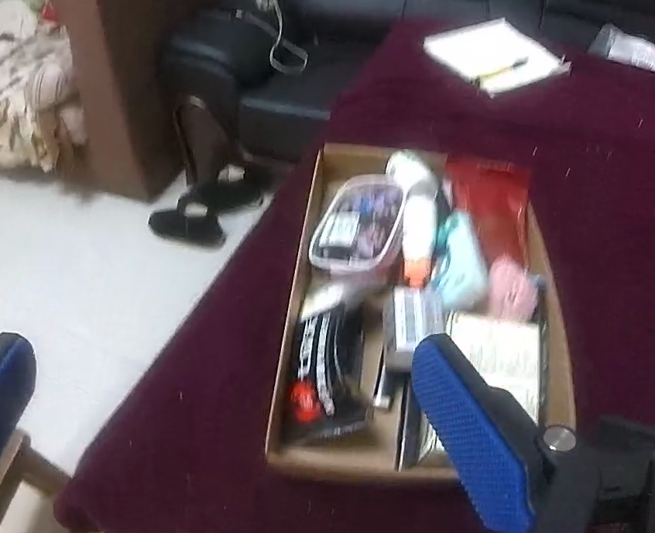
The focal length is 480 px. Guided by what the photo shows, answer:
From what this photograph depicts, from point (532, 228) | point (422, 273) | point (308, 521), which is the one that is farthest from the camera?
point (532, 228)

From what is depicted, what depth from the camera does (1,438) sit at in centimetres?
7.6

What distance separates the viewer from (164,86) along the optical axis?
139.8 cm

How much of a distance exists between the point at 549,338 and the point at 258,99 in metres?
1.176

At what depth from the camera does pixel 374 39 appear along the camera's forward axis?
151.1 cm

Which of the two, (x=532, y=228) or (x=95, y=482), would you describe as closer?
(x=95, y=482)

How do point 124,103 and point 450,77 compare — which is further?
point 124,103

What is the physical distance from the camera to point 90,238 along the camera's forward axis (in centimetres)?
153.9

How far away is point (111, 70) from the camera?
1.187 m

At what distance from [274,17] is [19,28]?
153.2 centimetres

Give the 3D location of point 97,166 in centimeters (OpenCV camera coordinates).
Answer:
(-82.4, -35.2, 154.5)

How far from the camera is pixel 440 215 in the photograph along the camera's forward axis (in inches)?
15.30

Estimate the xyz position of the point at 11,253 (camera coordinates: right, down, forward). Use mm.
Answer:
(-1161, -18, 1485)

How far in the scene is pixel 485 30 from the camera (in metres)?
0.735

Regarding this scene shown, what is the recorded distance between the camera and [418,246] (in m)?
0.371

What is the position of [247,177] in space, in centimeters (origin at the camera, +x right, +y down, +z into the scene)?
(-26.5, -29.4, 154.6)

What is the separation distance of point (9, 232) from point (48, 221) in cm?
17.7

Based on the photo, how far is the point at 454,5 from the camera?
1.394 m

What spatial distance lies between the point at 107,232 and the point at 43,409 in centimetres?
69.6

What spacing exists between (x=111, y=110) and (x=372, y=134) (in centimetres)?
109.0

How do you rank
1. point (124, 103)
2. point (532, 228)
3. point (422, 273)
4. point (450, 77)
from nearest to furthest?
point (422, 273), point (532, 228), point (450, 77), point (124, 103)

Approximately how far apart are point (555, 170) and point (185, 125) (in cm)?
128.1

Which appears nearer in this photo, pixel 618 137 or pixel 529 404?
pixel 529 404
